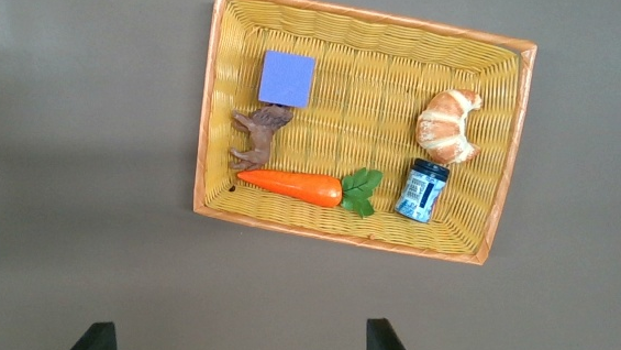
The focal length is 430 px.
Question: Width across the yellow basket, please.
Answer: 39.1 cm

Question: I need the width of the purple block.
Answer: 6.0 cm

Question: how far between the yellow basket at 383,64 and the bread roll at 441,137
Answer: 12.3 cm

